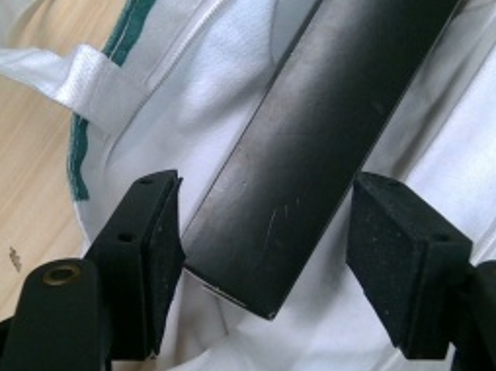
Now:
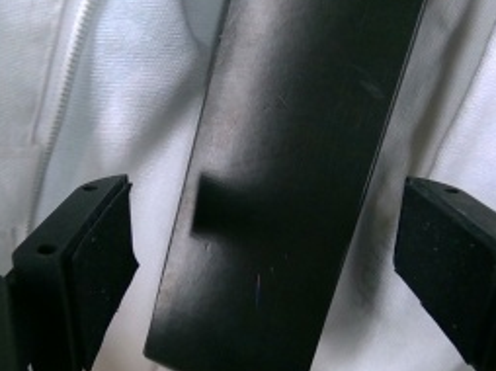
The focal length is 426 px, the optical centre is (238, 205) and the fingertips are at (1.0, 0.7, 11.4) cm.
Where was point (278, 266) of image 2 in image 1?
[280, 218]
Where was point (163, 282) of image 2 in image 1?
[204, 202]
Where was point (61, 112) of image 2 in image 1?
[168, 72]
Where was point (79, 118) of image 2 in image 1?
[176, 81]
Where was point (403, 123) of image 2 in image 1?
[388, 155]
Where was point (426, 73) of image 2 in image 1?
[411, 125]
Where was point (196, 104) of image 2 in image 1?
[256, 97]
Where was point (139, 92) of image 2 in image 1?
[223, 76]
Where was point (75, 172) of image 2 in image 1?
[156, 119]
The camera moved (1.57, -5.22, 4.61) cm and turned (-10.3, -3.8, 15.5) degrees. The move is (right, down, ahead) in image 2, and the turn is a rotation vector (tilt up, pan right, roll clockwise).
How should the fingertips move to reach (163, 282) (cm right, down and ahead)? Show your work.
In image 1: (204, 202)
Lens distortion: small
With the camera's turn undone = (204, 202) rotated by (10.3, 3.8, -15.5) degrees = (222, 131)
Disparity in y = 131 - 282 = -151 px
Pixels from centre = 131 - 205 = -74 px
Depth = (focal length · move down - pixels from centre · move ahead) / disparity = (426 · (-5.22) - (-74) · 4.61) / (-151) = (-2223.72 - (-341.14)) / (-151) = -1882.58 / (-151) = 12.5 cm
Right of the camera = (x - centre x) · depth / focal length = (163 - 238) · 12.5 / 426 = -2.2 cm
Down from the camera = (y - centre y) · depth / focal length = (282 - 205) · 12.5 / 426 = 2.3 cm
Offset = (right, down, depth) - fingertips = (-2.2, 2.3, 12.5) - (1.0, 0.7, 11.4) = (-3.2, 1.6, 1.1) cm
Between the fingers? maybe
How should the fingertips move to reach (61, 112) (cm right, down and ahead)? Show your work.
In image 1: (168, 72)
Lens distortion: small
With the camera's turn undone = (168, 72) rotated by (10.3, 3.8, -15.5) degrees = (147, 7)
Disparity in y = 7 - 112 = -105 px
Pixels from centre = 7 - 205 = -198 px
Depth = (focal length · move down - pixels from centre · move ahead) / disparity = (426 · (-5.22) - (-198) · 4.61) / (-105) = (-2223.72 - (-912.78)) / (-105) = -1310.94 / (-105) = 12.5 cm
Right of the camera = (x - centre x) · depth / focal length = (61 - 238) · 12.5 / 426 = -5.2 cm
Down from the camera = (y - centre y) · depth / focal length = (112 - 205) · 12.5 / 426 = -2.7 cm
Offset = (right, down, depth) - fingertips = (-5.2, -2.7, 12.5) - (1.0, 0.7, 11.4) = (-6.2, -3.4, 1.1) cm
Between the fingers? no
